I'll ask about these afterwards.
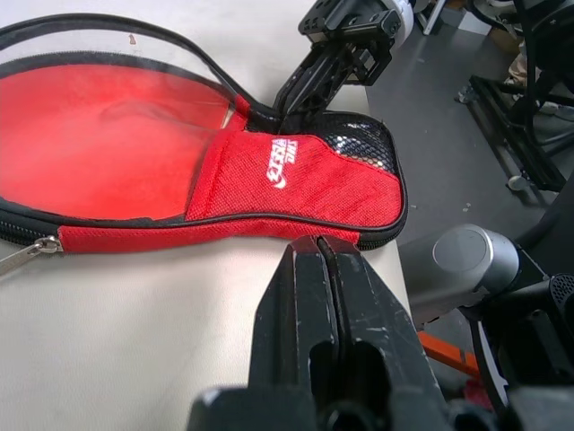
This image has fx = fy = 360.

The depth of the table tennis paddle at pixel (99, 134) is 8.2 in.
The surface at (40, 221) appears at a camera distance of 6.3 in.
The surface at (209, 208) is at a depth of 7.1 in.
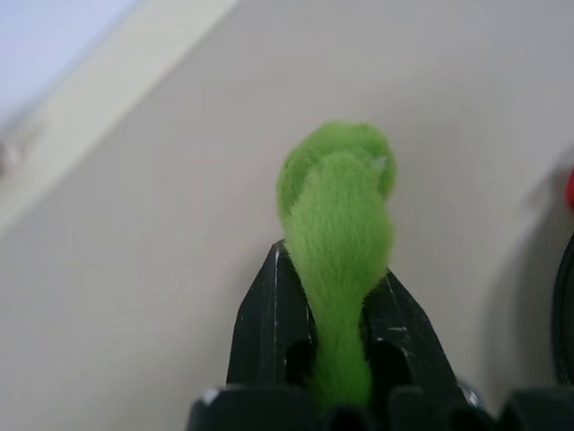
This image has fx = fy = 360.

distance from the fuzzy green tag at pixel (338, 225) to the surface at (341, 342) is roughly 0.8 in
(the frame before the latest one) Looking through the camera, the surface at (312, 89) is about 9.2 in away.
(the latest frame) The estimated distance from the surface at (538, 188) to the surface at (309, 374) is 4.6 in.
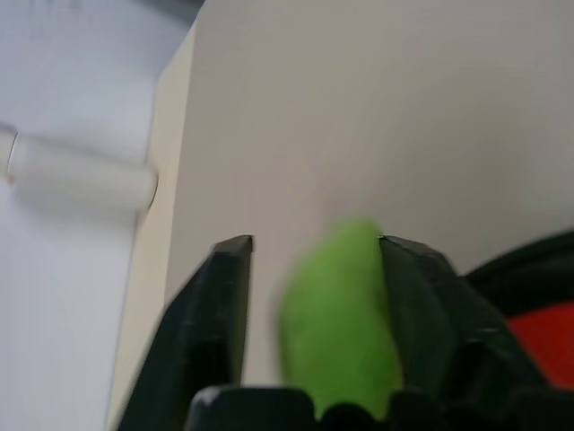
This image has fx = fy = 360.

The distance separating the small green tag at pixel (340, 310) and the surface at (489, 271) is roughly 2.0 in.
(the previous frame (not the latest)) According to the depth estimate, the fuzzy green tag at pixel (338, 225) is 2.7 in from the camera.
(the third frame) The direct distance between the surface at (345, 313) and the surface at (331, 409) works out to 1.3 in.
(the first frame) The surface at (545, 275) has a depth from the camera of 14.1 in.
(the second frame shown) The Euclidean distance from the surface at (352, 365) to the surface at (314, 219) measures 1.1 in.
